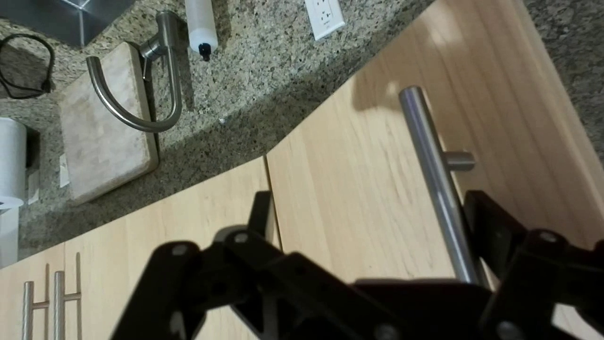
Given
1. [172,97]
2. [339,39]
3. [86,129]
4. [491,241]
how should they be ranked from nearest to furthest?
[491,241]
[339,39]
[172,97]
[86,129]

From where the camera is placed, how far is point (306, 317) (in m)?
0.08

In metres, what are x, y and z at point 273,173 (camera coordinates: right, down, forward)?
(-0.031, 0.003, 0.359)

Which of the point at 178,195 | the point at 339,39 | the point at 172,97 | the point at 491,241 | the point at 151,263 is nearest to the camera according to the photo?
the point at 151,263

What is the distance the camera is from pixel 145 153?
928mm

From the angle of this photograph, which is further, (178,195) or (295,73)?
(295,73)

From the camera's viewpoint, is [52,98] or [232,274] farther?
[52,98]

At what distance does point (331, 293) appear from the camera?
8.3cm

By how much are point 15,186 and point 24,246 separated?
240 millimetres

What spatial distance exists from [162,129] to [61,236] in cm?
68.2

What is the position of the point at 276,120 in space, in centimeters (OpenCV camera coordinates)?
(-6.1, -11.1, 76.9)

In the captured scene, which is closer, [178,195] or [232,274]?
[232,274]

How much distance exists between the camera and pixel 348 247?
0.995 feet

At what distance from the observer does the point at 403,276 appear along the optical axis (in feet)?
0.90

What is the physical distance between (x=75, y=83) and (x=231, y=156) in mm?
693

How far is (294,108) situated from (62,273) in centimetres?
49.9

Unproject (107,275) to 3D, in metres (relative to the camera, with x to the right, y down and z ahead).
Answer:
(-0.272, 0.145, 0.478)

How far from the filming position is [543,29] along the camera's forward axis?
53.5cm

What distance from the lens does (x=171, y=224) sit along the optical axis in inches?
16.76

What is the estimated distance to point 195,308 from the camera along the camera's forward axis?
10.7 cm

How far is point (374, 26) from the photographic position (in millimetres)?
679

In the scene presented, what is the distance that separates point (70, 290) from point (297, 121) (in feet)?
1.61

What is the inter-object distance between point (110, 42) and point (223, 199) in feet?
2.87
